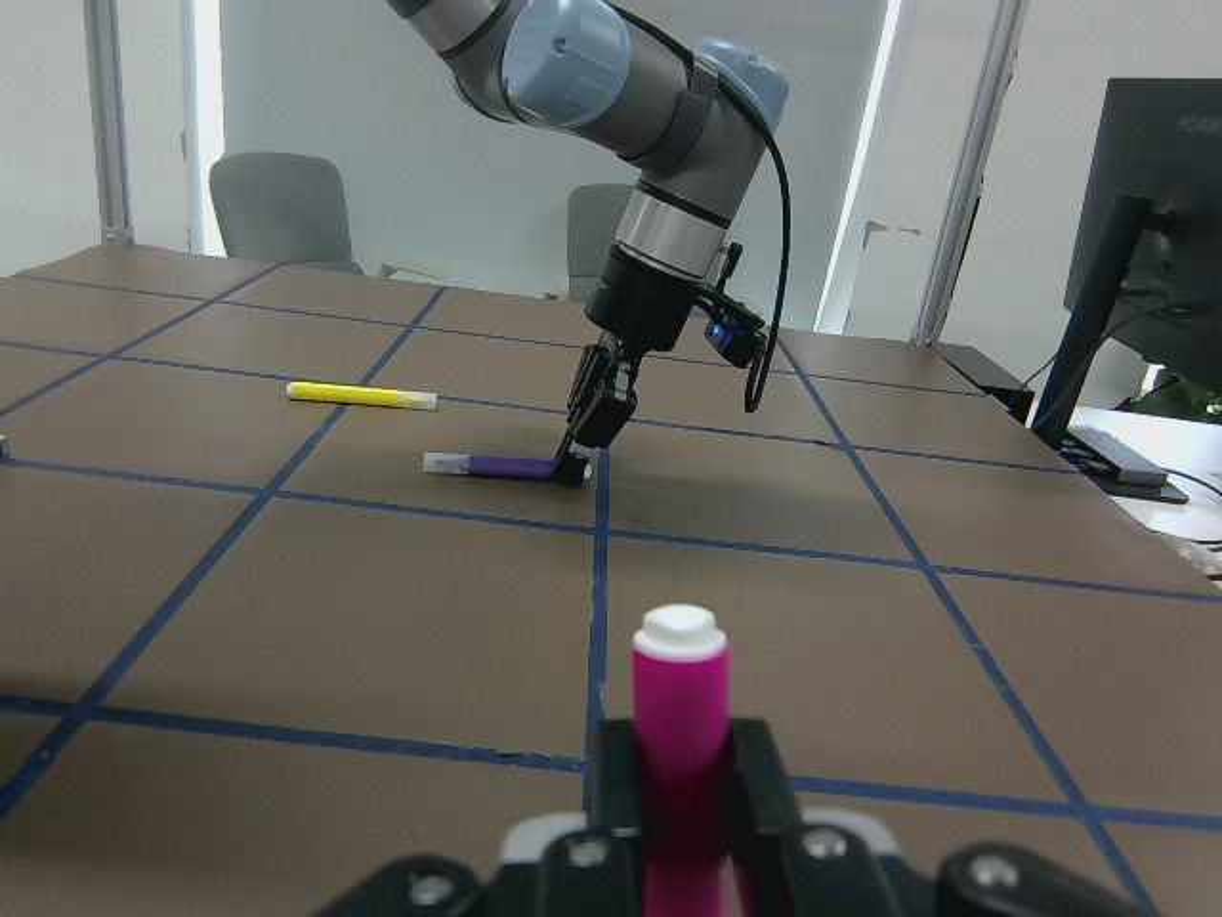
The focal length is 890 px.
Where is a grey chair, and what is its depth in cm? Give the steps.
Location: (275, 211)
Endpoints: (212, 202), (345, 214)
Size in pixels = sqrt((345 - 212)^2 + (214 - 202)^2) = 134 px
Physical size: about 28.3 cm
Depth = focal length * physical size / size in pixels = 890 * 28.3 / 134 = 188.0 cm
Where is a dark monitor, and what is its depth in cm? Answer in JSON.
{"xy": [1165, 190], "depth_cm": 104.2}
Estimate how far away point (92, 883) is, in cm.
32.7
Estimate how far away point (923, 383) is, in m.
1.12
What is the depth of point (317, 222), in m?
2.03
